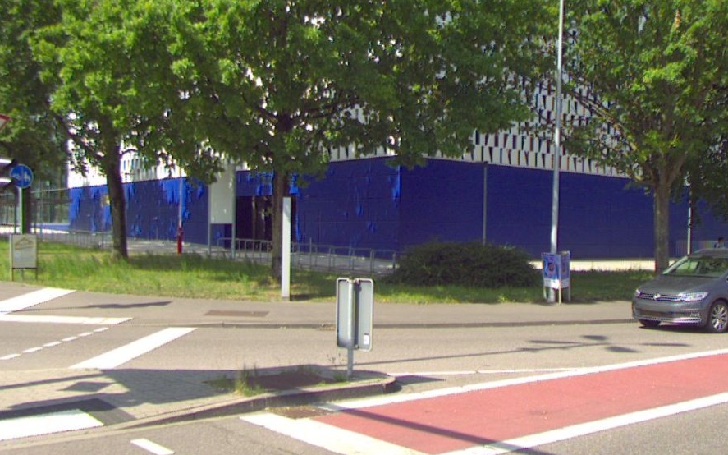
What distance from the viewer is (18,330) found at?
1361 cm

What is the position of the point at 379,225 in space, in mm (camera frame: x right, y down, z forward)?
(735, -85, 38546)

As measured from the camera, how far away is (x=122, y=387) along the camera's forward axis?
796 centimetres

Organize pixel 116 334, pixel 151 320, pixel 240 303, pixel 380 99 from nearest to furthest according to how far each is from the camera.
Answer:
1. pixel 116 334
2. pixel 151 320
3. pixel 240 303
4. pixel 380 99

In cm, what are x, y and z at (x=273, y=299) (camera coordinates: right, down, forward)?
(-214, 166, 1935)

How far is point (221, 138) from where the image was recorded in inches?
858

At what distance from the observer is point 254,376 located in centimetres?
863

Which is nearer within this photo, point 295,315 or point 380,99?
point 295,315

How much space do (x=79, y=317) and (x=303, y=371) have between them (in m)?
8.28

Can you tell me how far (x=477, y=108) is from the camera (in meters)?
21.9

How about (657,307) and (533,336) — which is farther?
(657,307)

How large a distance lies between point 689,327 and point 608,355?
566cm

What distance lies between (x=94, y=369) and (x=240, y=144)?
13.4 meters

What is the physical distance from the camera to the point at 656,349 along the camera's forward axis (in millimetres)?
12582

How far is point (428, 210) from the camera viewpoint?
127 feet

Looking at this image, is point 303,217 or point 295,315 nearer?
point 295,315

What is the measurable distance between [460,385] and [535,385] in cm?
83

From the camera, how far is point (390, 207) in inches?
1495

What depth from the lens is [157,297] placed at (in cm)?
1895

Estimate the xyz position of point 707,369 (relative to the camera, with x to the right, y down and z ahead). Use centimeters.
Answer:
(446, 177, 1056)

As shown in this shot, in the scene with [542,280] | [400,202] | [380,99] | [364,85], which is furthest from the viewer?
[400,202]

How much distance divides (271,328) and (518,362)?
5486mm

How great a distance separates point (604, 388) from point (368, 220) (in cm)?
3046
